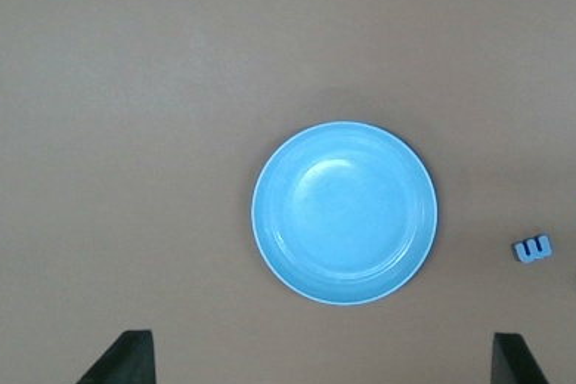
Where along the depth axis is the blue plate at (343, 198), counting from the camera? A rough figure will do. 64cm
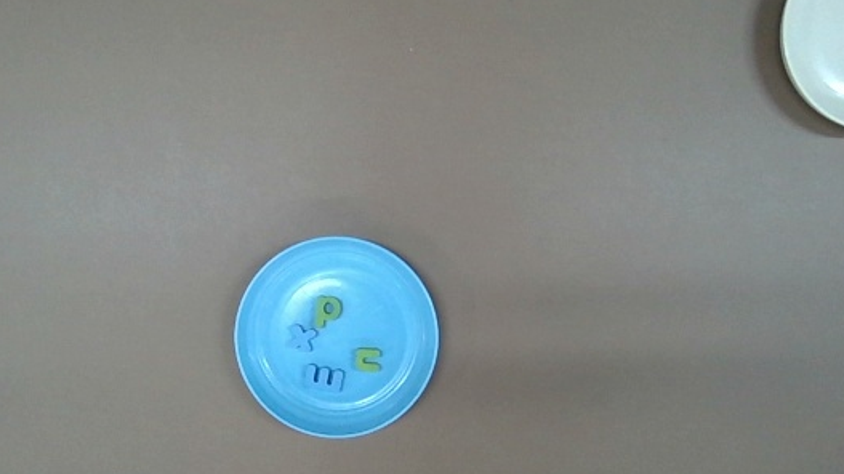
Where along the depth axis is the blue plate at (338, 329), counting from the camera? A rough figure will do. 63cm
